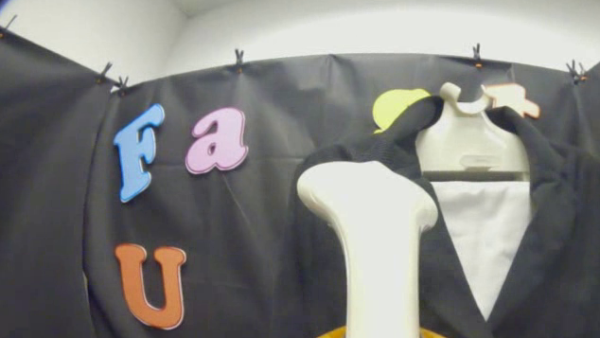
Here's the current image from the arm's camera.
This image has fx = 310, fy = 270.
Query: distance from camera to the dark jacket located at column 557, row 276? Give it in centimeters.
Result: 19.9 cm
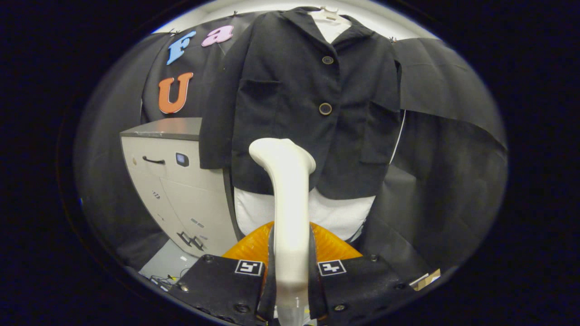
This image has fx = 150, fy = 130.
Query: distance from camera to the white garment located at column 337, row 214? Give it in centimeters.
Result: 30.4 cm
